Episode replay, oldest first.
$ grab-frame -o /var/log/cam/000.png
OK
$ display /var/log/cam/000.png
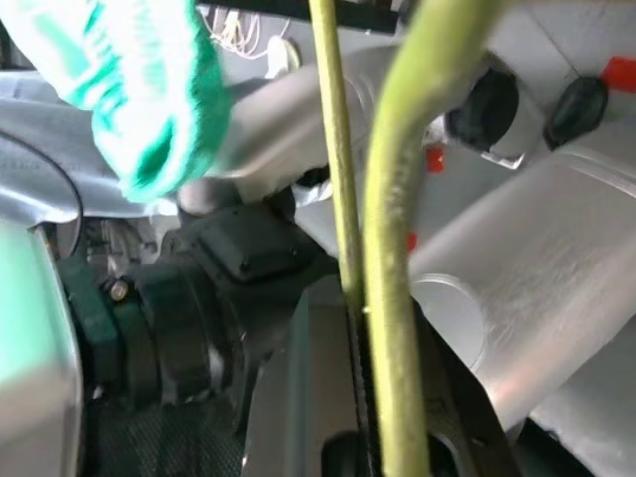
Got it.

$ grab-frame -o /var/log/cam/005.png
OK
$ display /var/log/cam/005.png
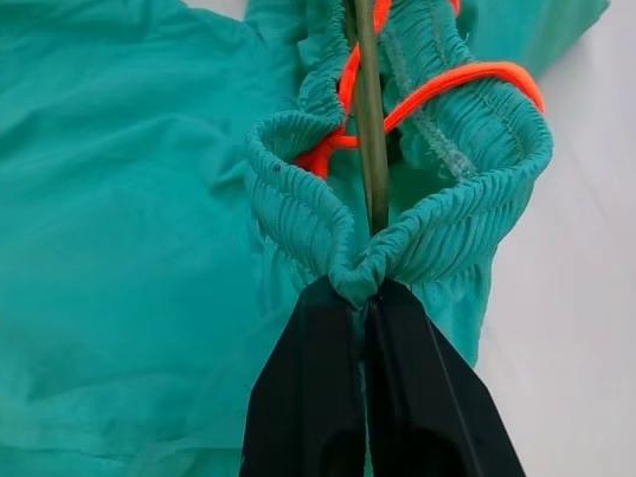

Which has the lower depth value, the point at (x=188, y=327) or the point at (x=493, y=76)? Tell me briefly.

The point at (x=493, y=76), by the look of it.

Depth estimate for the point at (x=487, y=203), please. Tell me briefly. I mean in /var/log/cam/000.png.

About 27.1 cm from the camera.

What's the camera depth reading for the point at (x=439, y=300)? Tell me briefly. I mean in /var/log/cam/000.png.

The camera is 22.2 cm from the point at (x=439, y=300).

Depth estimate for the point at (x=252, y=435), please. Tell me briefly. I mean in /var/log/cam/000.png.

I'd estimate 6.5 cm.

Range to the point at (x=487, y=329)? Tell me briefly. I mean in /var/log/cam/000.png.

It's roughly 21.9 cm from the lens.

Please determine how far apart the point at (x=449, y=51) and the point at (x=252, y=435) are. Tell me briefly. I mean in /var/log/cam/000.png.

Approximately 6.3 cm.

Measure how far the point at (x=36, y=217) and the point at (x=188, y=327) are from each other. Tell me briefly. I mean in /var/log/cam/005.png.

Estimated: 8.1 cm.

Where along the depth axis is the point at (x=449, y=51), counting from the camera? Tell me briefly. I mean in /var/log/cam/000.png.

I'd estimate 7.1 cm.

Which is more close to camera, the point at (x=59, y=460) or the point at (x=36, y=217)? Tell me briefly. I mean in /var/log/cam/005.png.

Closer: the point at (x=59, y=460)

